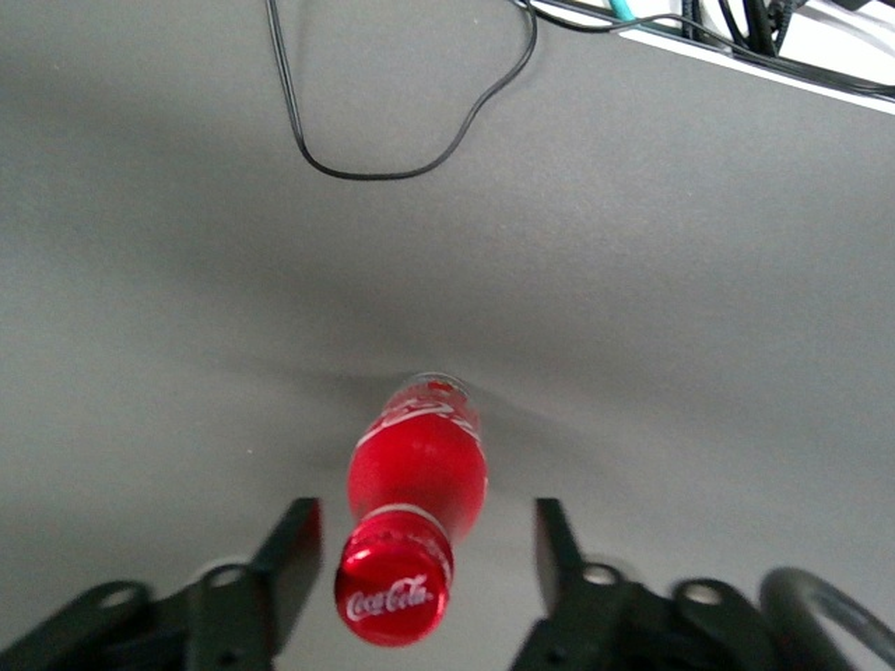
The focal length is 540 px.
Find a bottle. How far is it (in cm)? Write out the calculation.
Location: (417, 471)
Edge pixels: (348, 489), (470, 529)
Size in the image = √((470 - 348)² + (529 - 489)²) = 128 px
Real size ≈ 4.2 cm
Distance = focal length · real size / size in the image = 540 · 4.2 / 128 = 17.7 cm
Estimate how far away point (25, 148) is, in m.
0.293
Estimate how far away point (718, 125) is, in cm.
29.6
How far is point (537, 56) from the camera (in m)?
0.292
